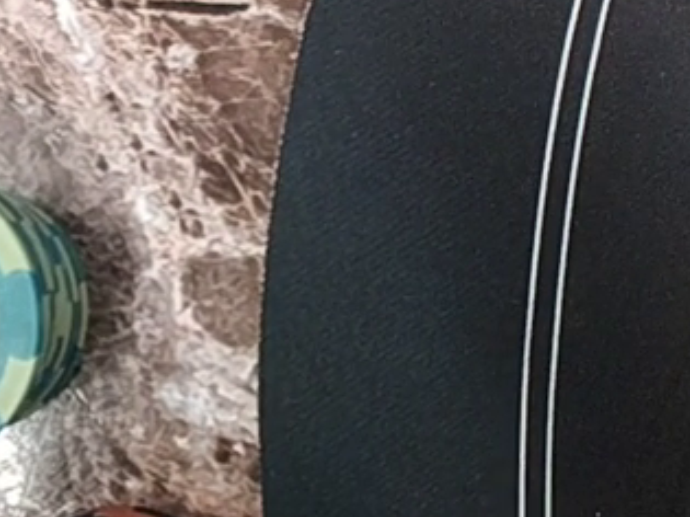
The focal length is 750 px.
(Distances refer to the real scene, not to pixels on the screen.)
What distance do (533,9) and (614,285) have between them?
0.163ft

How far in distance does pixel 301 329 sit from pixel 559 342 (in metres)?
0.04

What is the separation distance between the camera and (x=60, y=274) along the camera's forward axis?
99 mm

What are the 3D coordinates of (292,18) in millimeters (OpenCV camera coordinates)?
(-8, -40, 122)

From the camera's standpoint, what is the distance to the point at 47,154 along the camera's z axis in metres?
0.11

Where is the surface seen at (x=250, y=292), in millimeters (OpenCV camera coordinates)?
(-15, 5, 119)

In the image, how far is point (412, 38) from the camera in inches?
4.86

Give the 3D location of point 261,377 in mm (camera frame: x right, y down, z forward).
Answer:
(-13, 19, 117)

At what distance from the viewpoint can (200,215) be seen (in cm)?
11.8

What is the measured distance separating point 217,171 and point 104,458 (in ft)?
0.17

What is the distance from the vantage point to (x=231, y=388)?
0.389 ft

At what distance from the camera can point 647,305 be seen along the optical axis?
13.0 cm

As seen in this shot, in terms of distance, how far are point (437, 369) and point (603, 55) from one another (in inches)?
2.52

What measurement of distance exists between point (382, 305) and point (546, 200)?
0.03 meters

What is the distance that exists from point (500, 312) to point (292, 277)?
0.116 ft

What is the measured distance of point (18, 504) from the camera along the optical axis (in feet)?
0.37

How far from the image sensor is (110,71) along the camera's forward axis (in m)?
0.12

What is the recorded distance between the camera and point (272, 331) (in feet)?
0.39
